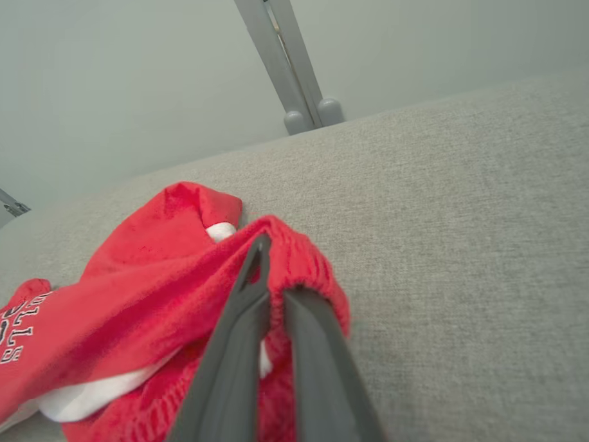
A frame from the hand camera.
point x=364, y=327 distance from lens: 14.5 cm.
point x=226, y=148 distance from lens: 66.8 cm.
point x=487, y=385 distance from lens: 11.7 cm.
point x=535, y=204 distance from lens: 15.7 cm.
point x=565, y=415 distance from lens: 10.5 cm.
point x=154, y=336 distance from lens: 13.0 cm.
